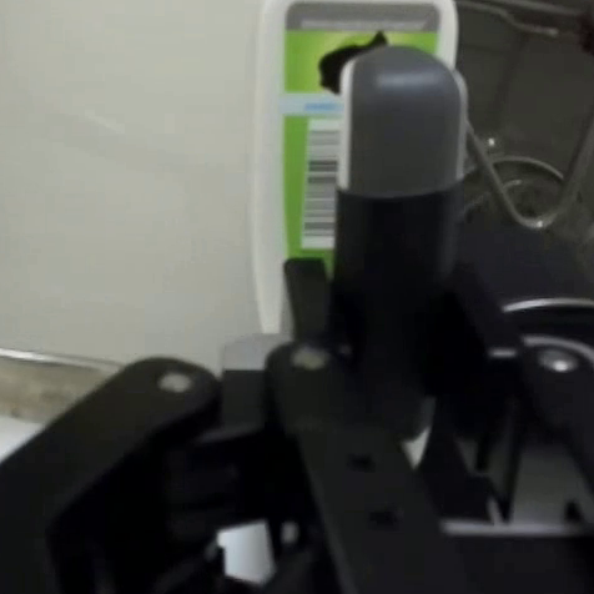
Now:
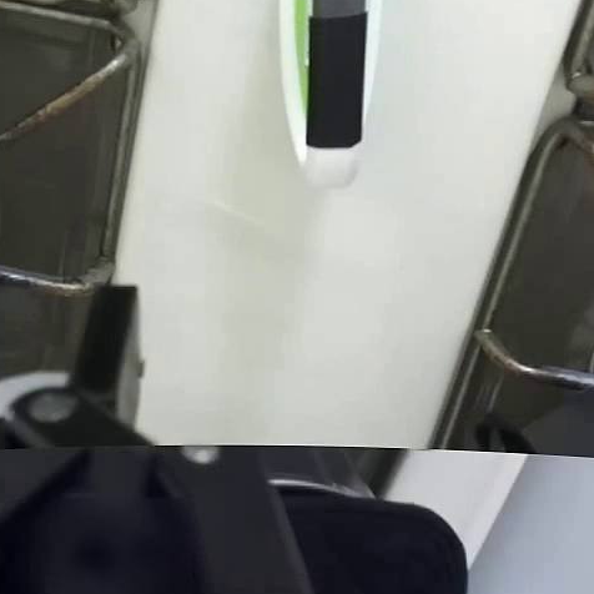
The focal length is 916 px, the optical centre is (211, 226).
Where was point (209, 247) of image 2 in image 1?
[57, 132]
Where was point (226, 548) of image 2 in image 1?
on the gripper
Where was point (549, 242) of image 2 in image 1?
hidden
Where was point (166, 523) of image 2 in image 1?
on the gripper
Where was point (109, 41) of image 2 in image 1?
out of view
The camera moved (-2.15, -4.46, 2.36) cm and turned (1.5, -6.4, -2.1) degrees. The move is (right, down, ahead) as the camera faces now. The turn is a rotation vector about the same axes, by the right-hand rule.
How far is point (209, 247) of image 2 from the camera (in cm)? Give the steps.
Same point in image 1: (57, 132)
Lens distortion: small
Without the rotation = (57, 132) rotated by (-1.5, 6.4, 2.1) degrees = (164, 154)
Parallax in y = 154 - 247 = -93 px
Pixels from centre = 154 - 226 = -72 px
Depth = (focal length * move down - pixels from centre * move ahead) / parallax = (916 * (-4.46) - (-72) * 2.36) / (-93) = (-4085.36 - (-169.92)) / (-93) = -3915.44 / (-93) = 42.1 cm
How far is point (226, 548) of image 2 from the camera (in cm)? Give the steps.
Same point in image 1: it moves with the camera, so can't triangulate
Depth by eye ≈ 8.4 cm
